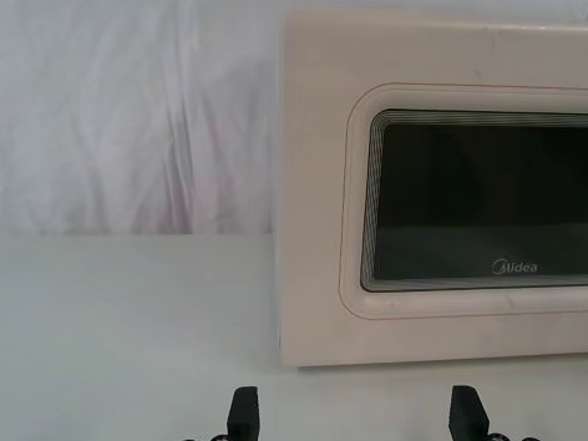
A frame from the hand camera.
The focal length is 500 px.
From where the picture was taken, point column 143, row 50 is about 62.5 centimetres away.
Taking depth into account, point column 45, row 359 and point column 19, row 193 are 35.0 centimetres apart.
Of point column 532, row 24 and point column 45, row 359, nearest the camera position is point column 532, row 24.
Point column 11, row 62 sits 62.3 centimetres from the camera.
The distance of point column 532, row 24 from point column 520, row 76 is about 3.0 centimetres.
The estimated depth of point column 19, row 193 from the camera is 67.6 centimetres.
